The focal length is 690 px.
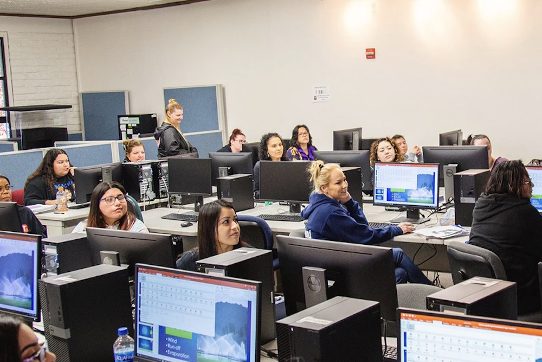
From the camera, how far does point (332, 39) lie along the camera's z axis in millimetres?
8023

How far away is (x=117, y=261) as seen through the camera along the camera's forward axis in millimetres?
2873

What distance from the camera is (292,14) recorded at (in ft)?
27.2

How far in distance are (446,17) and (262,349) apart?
5.54 metres

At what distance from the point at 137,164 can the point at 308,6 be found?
3.52 metres

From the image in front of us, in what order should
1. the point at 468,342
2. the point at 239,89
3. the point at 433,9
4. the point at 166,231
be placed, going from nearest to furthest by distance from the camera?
the point at 468,342 → the point at 166,231 → the point at 433,9 → the point at 239,89

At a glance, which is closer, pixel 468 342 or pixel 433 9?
pixel 468 342

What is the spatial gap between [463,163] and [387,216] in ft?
2.08

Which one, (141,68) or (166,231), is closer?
(166,231)

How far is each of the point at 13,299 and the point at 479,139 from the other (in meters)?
4.07

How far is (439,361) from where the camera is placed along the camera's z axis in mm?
1807

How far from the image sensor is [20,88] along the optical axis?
9836 mm

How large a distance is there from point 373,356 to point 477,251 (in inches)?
49.4

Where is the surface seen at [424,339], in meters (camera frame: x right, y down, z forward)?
(0.40, 0.42, 1.83)

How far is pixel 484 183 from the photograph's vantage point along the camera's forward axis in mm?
4402

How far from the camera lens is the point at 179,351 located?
225 centimetres

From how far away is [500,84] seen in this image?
275 inches

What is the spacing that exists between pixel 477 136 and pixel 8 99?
673 centimetres

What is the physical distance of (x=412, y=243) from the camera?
4910 millimetres

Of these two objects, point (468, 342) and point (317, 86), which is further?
point (317, 86)

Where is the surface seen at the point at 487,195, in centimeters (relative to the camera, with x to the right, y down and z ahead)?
(109, 7, 349)

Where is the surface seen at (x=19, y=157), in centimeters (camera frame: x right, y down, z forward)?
(-250, -24, 688)

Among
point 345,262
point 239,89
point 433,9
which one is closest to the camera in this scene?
point 345,262
